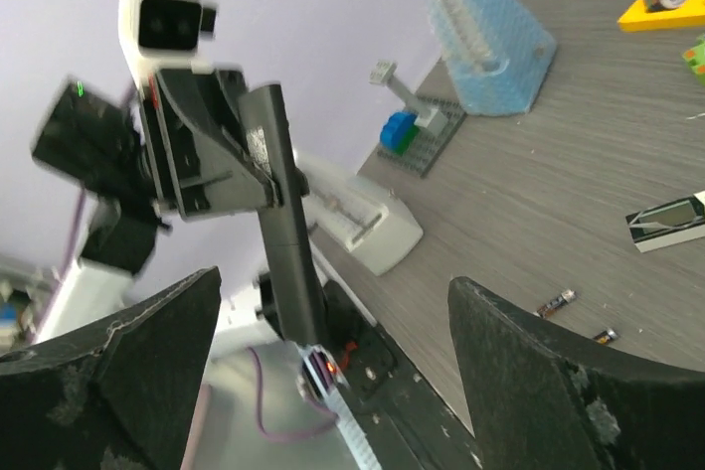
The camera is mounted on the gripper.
(1) Report the depth value at the battery at (562, 301).
a. 407 mm
b. 870 mm
Solution: a
(2) Distance from the end of the fingers to the long black bar at (301, 310), please.
a. 48 mm
b. 105 mm
Solution: b
(3) How far apart sideways are the gripper tips and the battery at (562, 301), and in what direction?
a. left: 214 mm
b. right: 214 mm
Solution: b
